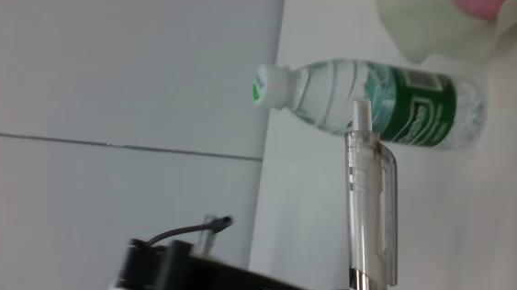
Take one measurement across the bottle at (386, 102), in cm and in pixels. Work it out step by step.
Actual span ≈ 18.0 cm
Edges: (253, 84), (484, 116)
Span in the image = √((484 − 253)² + (116 − 84)²) = 233 px
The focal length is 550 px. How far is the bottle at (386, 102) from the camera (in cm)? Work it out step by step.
Depth = focal length × actual span ÷ span in the image = 550 × 18.0 ÷ 233 = 42.5 cm
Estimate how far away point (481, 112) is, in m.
0.43
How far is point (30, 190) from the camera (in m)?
0.80
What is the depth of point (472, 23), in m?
0.42
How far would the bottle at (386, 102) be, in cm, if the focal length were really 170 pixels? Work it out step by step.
Depth = focal length × actual span ÷ span in the image = 170 × 18.0 ÷ 233 = 13.1 cm
